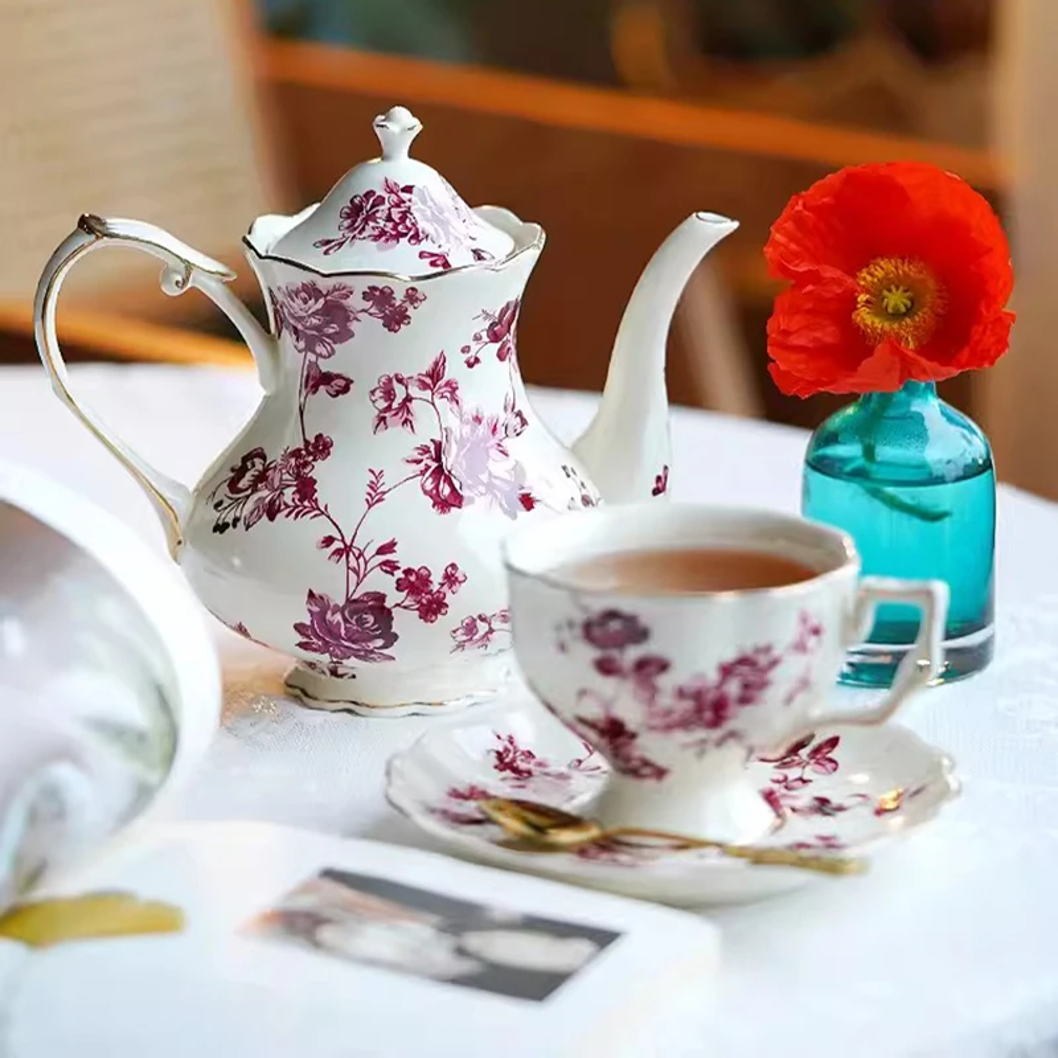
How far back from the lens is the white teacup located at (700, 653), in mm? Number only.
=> 818
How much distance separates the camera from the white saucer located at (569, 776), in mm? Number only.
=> 896
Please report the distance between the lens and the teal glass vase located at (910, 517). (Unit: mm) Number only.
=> 992
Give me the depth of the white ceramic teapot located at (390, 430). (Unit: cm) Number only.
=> 95.8
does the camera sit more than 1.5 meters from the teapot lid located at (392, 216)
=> no
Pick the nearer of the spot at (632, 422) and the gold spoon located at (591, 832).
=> gold spoon located at (591, 832)
